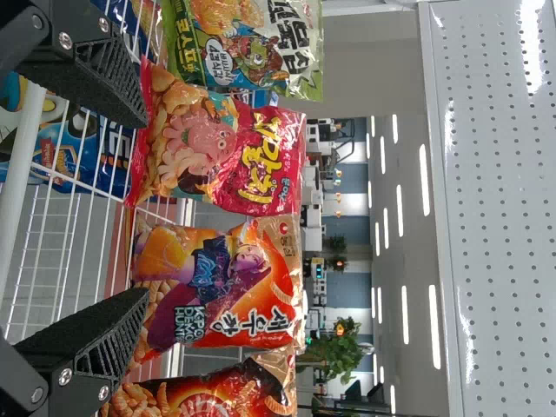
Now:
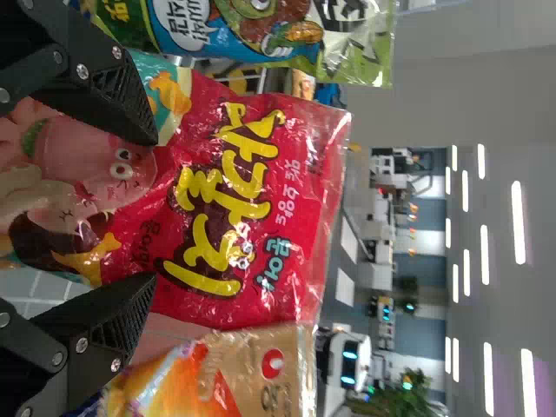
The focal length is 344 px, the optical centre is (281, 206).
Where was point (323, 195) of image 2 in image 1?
[299, 158]
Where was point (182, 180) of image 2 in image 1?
[245, 151]
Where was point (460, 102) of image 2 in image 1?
[371, 81]
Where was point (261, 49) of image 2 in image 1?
[258, 84]
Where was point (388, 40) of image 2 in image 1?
[320, 75]
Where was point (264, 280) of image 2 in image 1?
[281, 196]
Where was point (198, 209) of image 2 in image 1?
[252, 165]
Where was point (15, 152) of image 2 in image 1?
[180, 142]
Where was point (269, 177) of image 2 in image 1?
[280, 150]
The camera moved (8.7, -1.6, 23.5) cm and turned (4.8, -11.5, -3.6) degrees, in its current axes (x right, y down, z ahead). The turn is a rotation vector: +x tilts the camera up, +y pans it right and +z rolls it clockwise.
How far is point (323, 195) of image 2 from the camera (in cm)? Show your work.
Match in image 1: (299, 158)
Lens distortion: small
Without the rotation = (299, 158) rotated by (-4.8, 11.5, 3.6) degrees = (372, 190)
Parallax in x = 372 - 323 = 49 px
Pixels from centre = 372 - 281 = 91 px
Depth = (focal length * move right - pixels from centre * move ahead) / parallax = (344 * 8.7 - 91 * 23.5) / 49 = (2992.8 - 2138.5) / 49 = 854.3 / 49 = 17.4 cm
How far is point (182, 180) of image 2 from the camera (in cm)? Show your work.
Match in image 1: (245, 151)
Lens distortion: small
Without the rotation = (245, 151) rotated by (-4.8, 11.5, 3.6) degrees = (317, 180)
Parallax in x = 317 - 182 = 135 px
Pixels from centre = 317 - 281 = 36 px
Depth = (focal length * move right - pixels from centre * move ahead) / parallax = (344 * 8.7 - 36 * 23.5) / 135 = (2992.8 - 846) / 135 = 2146.8 / 135 = 15.9 cm
